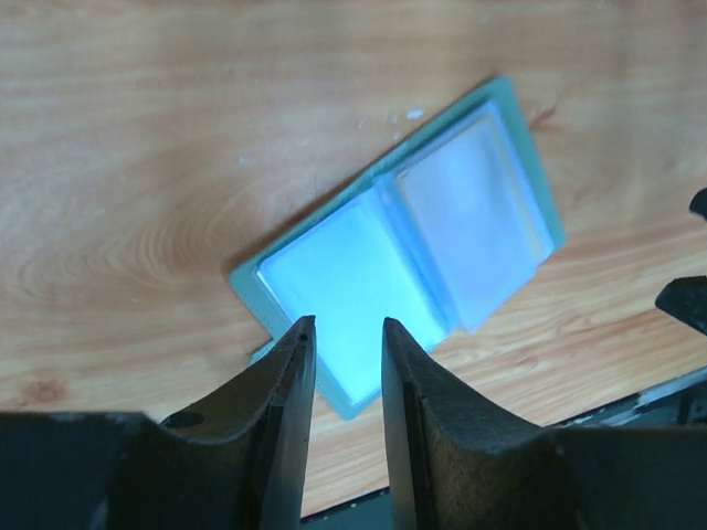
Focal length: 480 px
Query: What's the length of the vector from the spot at pixel x=546, y=317 to the spot at pixel x=251, y=309?
(a) 0.18 meters
(b) 0.30 meters
Result: (a)
Query: Which is at less depth: the spot at pixel x=104, y=304 or the spot at pixel x=197, y=445?
(a) the spot at pixel x=104, y=304
(b) the spot at pixel x=197, y=445
Result: (b)
Query: Tell me the distance between the spot at pixel x=104, y=304 and the spot at pixel x=589, y=436.
(a) 0.06 meters
(b) 0.11 meters
(c) 0.20 meters
Result: (c)
